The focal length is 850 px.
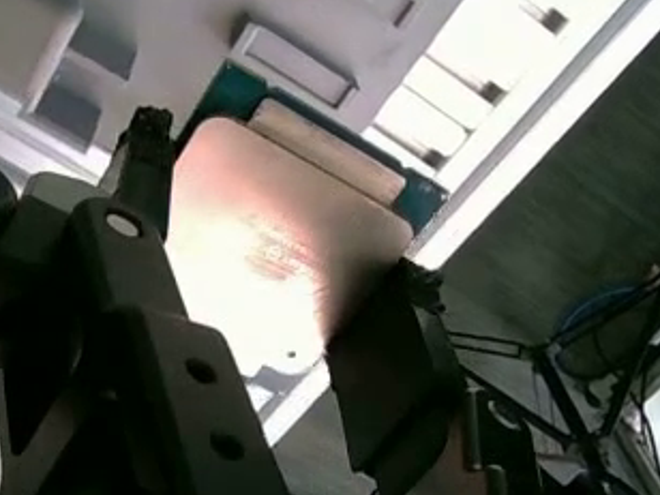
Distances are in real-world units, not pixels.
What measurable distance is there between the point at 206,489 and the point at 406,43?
1.101 feet

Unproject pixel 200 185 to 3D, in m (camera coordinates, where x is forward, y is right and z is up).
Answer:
(0.138, -0.021, 0.010)

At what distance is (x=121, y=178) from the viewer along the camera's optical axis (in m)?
0.125

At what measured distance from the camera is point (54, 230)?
0.352ft

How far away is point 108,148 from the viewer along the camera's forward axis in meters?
0.395

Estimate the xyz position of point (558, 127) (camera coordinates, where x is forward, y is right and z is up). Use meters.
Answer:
(0.420, 0.105, 0.056)

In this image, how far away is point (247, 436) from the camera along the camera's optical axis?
3.13 inches

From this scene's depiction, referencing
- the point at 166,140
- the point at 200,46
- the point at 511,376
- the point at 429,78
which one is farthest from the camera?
the point at 511,376

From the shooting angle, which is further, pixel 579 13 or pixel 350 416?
pixel 579 13

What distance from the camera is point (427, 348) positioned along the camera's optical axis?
0.134 metres

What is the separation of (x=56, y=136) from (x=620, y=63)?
25.3cm

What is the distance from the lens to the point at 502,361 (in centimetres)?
145.9

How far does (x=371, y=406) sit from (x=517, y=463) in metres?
0.036

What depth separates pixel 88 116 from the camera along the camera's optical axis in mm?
371

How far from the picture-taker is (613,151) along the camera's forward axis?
138.2 cm

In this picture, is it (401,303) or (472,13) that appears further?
(472,13)

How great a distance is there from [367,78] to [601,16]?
10.5 cm

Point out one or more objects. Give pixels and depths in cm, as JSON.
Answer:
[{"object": "chip", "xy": [277, 260], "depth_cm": 14.6}]
